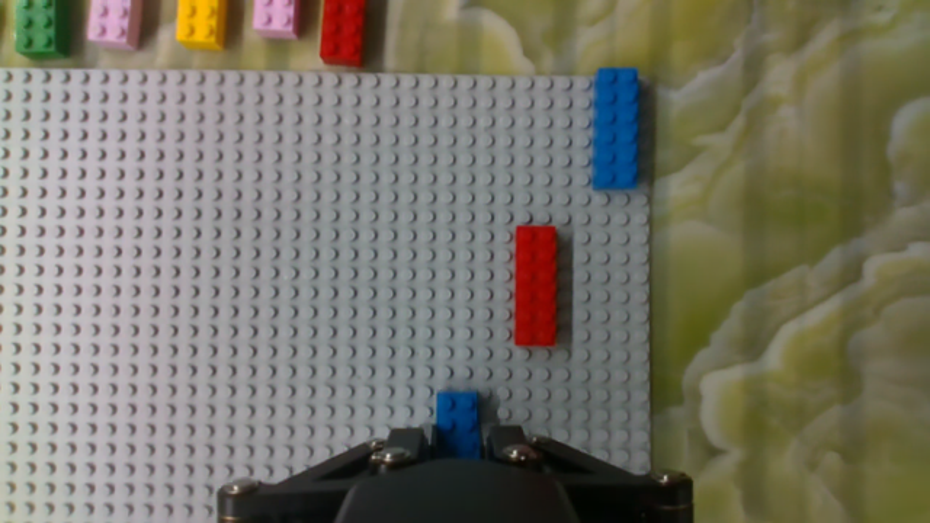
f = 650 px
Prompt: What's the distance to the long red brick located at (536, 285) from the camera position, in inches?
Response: 10 in

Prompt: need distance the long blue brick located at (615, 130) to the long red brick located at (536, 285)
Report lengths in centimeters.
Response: 7 cm

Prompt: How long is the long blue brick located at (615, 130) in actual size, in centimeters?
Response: 5 cm

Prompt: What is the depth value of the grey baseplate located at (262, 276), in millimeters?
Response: 268 mm

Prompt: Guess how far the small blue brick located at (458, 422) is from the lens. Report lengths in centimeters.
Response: 25 cm

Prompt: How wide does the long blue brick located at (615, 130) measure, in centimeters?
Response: 2 cm

